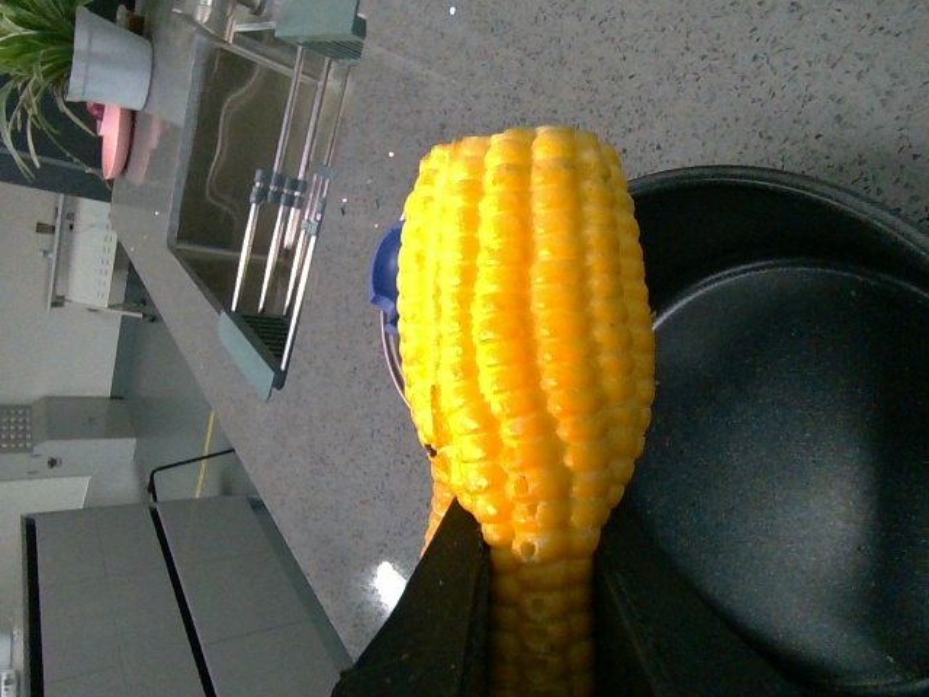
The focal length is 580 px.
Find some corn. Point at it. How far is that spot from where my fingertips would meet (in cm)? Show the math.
Where the fingertips would meet: at (510, 485), depth ≈ 10.0 cm
Corn: at (527, 340), depth ≈ 8.1 cm
Forward = object depth - fingertip depth = 8.1 - 10.0 = -1.9 cm
Right of the fingertips ≈ 0.1 cm
Down from the fingertips ≈ -2.5 cm
Total distance = √(forward² + right² + down²) = √((-1.9)² + 0.1² + (-2.5)²) = 3.1 cm
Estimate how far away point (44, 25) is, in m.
1.022
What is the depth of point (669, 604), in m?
0.067
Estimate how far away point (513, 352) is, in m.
0.080
